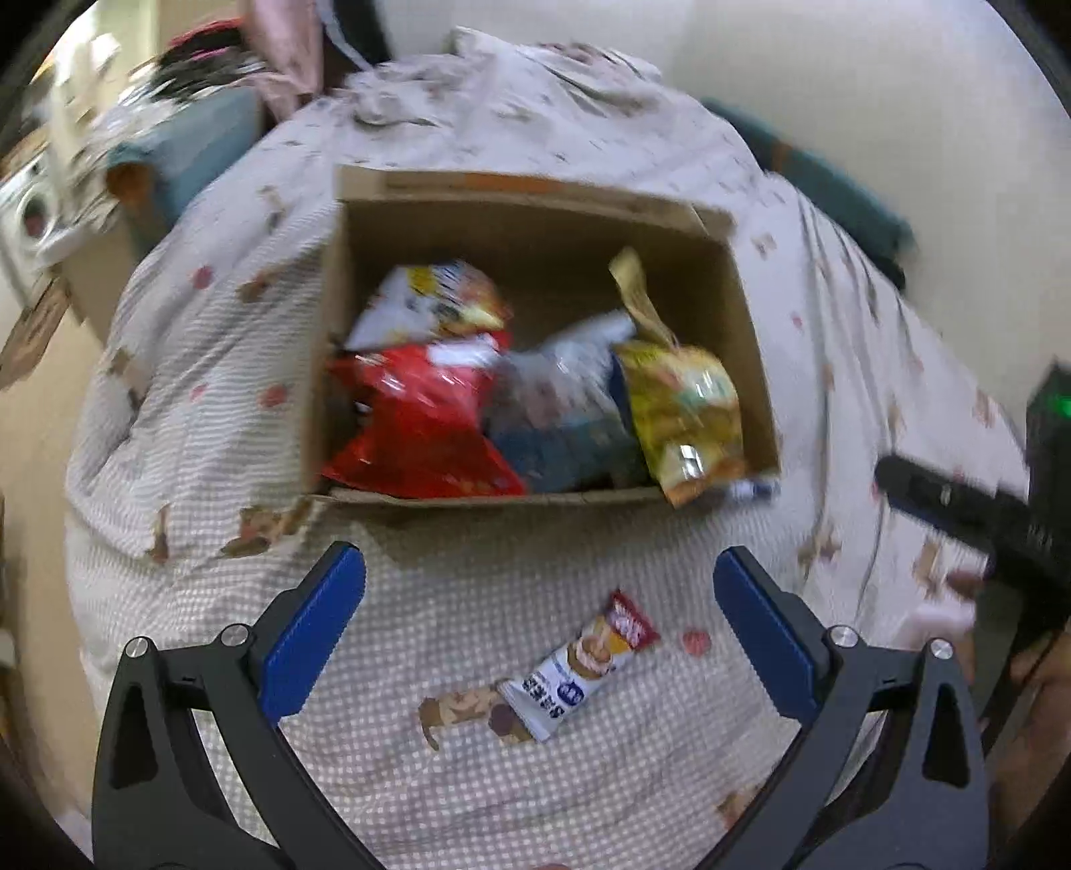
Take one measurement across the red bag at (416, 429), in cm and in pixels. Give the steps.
True span: about 7.5 cm
Edges: (407, 345), (425, 497)
Apparent span = sqrt((425 - 407)^2 + (497 - 345)^2) = 153 px
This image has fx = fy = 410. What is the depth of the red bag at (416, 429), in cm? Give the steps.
Distance = focal length * true span / apparent span = 410 * 7.5 / 153 = 20.1 cm
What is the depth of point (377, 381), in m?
0.18
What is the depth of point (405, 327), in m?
0.24
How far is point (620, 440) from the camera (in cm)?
23.6
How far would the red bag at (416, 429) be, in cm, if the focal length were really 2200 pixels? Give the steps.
Distance = focal length * true span / apparent span = 2200 * 7.5 / 153 = 107.8 cm
